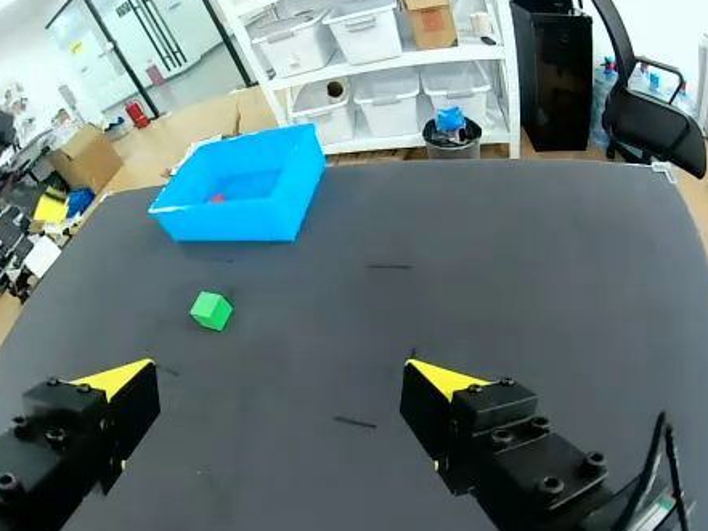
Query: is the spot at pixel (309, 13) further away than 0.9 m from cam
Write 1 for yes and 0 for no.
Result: 1
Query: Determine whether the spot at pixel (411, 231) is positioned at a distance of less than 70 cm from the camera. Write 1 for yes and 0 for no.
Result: 1
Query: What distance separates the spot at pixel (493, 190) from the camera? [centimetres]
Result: 38.3
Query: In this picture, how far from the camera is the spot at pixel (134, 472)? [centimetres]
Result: 25.0
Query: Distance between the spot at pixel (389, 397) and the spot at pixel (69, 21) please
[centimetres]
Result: 525.4
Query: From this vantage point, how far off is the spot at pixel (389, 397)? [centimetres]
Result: 26.6
